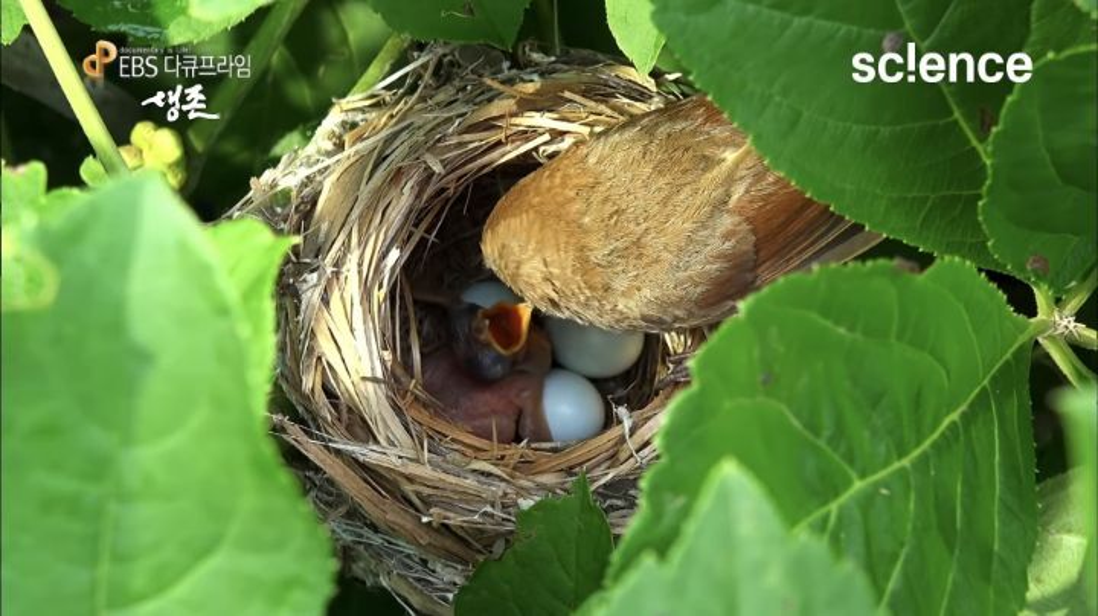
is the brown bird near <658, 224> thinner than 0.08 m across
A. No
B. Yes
B
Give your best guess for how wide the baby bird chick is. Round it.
0.02 m.
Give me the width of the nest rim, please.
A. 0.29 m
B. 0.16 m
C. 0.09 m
C
